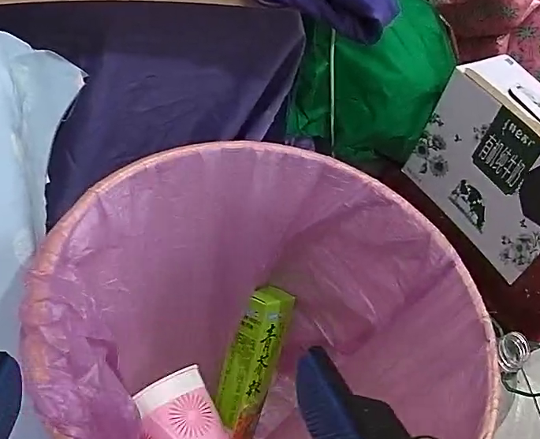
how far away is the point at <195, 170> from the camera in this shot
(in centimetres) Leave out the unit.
28.9
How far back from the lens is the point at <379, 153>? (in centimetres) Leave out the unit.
79.1
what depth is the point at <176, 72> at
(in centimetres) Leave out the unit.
61.3
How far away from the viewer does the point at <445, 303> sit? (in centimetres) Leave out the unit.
28.2
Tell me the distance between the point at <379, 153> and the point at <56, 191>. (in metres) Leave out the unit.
0.515
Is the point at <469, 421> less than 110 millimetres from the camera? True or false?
False
